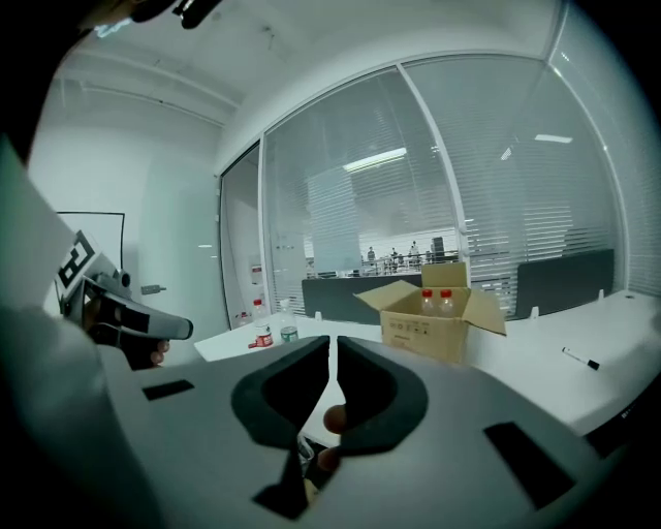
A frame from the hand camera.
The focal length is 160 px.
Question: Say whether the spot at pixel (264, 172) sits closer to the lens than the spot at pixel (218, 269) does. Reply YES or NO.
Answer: YES

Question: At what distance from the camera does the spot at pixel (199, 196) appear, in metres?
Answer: Roughly 1.427 m

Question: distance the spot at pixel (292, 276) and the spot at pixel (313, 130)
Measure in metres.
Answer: Roughly 1.072 m

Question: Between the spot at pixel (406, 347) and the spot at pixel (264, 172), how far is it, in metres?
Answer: Roughly 1.485 m

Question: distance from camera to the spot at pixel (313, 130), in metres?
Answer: Roughly 0.933 m

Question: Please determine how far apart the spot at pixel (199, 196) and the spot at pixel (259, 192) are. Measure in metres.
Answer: Roughly 0.987 m

